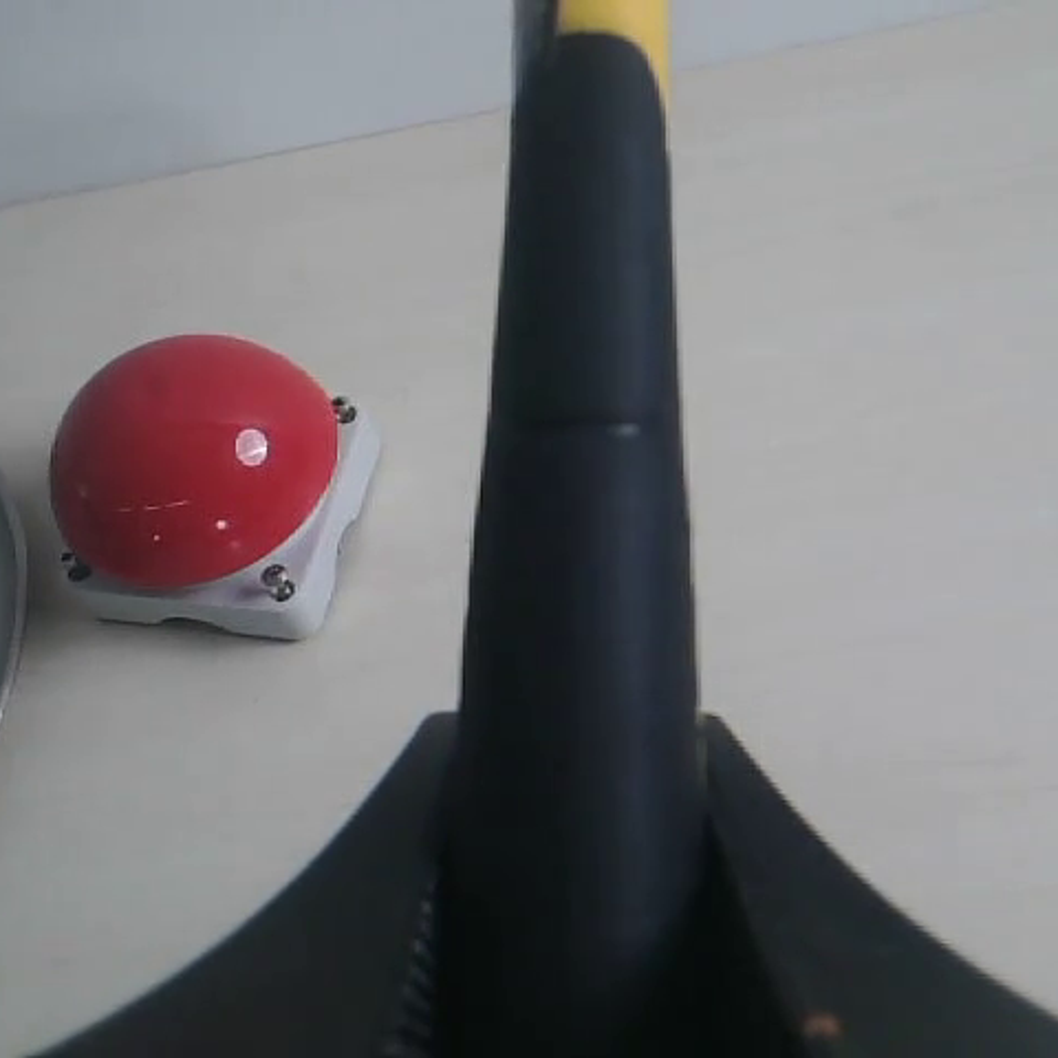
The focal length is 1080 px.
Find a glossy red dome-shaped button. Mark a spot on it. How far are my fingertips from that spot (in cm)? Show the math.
Where the fingertips would meet: pixel (562, 775), depth ≈ 12.0 cm
Glossy red dome-shaped button: pixel (197, 446), depth ≈ 32.5 cm
Ahead = object depth - fingertip depth = 32.5 - 12.0 = 20.5 cm
Right of the fingertips ≈ -11.0 cm
Down from the fingertips ≈ -4.4 cm
Straight-line distance = √(ahead² + right² + down²) = √(20.5² + (-11.0)² + (-4.4)²) = 23.7 cm
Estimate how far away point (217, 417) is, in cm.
32.9
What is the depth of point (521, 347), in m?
0.10
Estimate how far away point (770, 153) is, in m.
0.45
